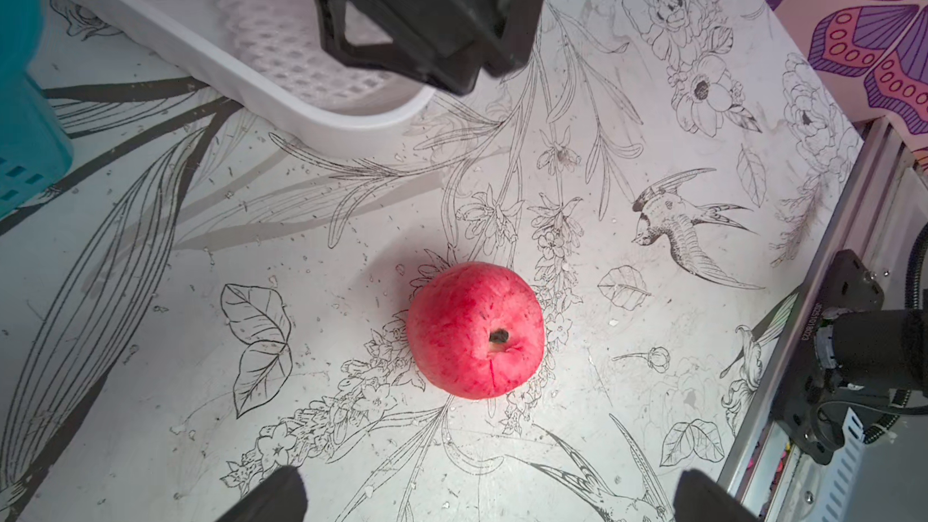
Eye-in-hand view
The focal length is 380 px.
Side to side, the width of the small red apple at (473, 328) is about 6.9 centimetres.
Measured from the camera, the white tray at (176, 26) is 15.8 centimetres away.
